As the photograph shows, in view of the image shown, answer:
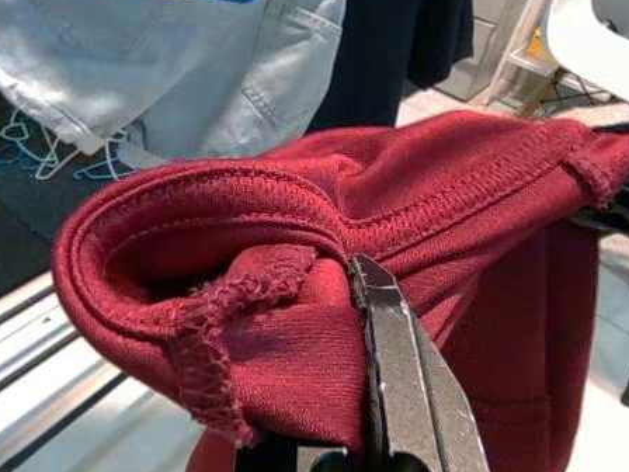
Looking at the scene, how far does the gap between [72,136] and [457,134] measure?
1.572 feet

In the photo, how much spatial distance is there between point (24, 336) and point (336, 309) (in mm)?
1109

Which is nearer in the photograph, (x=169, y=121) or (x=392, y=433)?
(x=392, y=433)

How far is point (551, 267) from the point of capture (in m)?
0.155

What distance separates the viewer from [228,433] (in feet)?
0.212

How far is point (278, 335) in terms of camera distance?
0.236 ft

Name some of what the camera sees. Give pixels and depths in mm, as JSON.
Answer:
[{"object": "cloth", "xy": [271, 277], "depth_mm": 77}]

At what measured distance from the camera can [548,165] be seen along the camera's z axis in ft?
0.398

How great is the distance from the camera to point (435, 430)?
0.226 ft

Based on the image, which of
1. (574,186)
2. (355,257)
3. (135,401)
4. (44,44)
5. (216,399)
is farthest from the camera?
(135,401)

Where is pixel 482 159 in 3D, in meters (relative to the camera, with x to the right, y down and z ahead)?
(0.035, -0.016, 0.119)

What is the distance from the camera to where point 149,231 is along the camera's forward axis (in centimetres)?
8.0

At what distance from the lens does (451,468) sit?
6.6 cm

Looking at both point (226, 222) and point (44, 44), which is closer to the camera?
point (226, 222)

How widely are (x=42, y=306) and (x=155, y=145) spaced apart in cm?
65.0

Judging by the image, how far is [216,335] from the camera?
6.7 centimetres

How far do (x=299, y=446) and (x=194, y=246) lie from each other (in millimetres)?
32

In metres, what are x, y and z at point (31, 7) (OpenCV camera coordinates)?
(-0.249, -0.201, 0.484)
